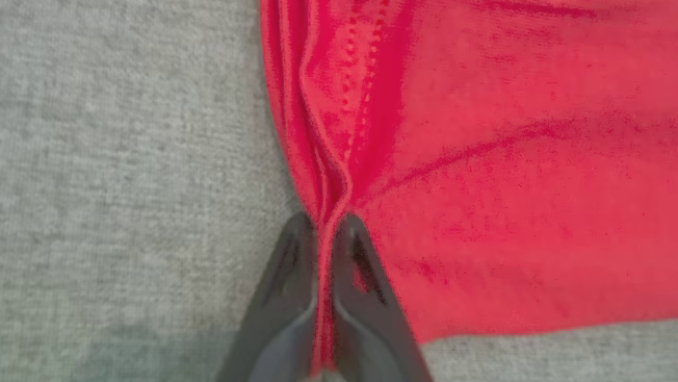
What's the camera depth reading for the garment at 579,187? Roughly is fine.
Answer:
Approx. 11 centimeters.
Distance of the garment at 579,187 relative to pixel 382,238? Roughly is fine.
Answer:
Approx. 5 centimeters.
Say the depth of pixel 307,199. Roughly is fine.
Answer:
Approx. 9 centimeters.
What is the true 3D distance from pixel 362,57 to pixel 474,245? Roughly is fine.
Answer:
Approx. 4 centimeters.
